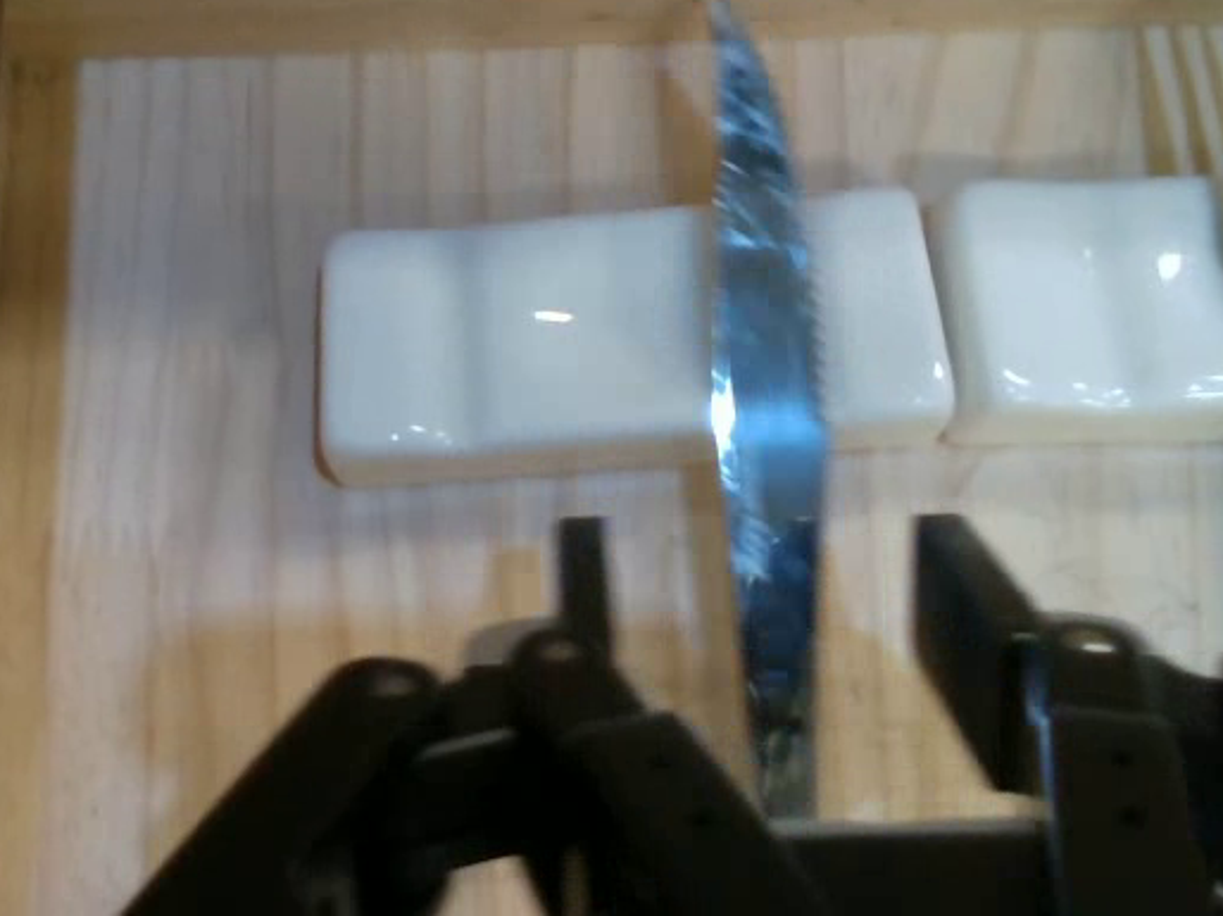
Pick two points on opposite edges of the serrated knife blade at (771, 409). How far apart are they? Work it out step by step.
Actual size ≈ 1.8 cm
Edge pixels: (712, 409), (824, 409)
Size in pixels = 824 - 712 = 112 px
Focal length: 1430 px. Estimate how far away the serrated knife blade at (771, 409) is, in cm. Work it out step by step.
Distance = focal length * actual size / size in pixels = 1430 * 1.8 / 112 = 23.0 cm
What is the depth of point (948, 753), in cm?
24.1
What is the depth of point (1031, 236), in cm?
24.3
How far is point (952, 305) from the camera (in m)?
0.241
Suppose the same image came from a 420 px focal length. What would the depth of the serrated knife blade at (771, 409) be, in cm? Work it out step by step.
Distance = focal length * actual size / size in pixels = 420 * 1.8 / 112 = 6.8 cm
